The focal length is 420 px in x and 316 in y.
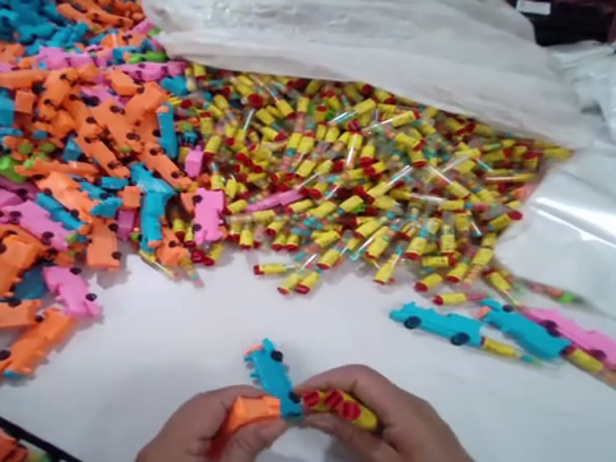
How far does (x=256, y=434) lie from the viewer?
0.816ft

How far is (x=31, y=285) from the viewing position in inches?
14.84

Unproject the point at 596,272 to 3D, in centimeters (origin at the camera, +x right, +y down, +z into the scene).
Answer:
(28.7, 5.6, 46.0)

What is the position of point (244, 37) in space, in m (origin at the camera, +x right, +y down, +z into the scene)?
(-0.072, -0.279, 0.447)

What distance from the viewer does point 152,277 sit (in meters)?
0.410

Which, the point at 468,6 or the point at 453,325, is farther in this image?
the point at 468,6

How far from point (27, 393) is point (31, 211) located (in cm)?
21.4

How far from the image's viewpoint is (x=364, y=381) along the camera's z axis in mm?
266

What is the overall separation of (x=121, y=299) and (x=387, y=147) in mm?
342

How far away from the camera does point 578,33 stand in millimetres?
884

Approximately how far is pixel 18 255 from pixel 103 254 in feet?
0.237

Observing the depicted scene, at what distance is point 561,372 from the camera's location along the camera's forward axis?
0.387 metres

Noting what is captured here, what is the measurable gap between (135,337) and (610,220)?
20.09 inches

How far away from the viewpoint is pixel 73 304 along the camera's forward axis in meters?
0.363

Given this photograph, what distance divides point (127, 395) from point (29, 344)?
10.0 centimetres

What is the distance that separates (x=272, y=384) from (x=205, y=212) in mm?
224

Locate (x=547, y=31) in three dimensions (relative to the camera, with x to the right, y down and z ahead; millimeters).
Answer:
(463, -521, 874)

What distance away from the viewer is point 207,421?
0.241 meters

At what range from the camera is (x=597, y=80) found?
77.4 centimetres
